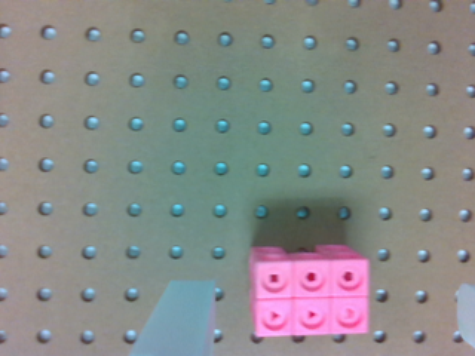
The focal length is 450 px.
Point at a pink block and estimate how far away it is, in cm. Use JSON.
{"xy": [351, 315], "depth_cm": 24.3}
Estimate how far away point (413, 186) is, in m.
0.279
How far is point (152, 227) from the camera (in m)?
0.271
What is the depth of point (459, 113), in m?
0.280
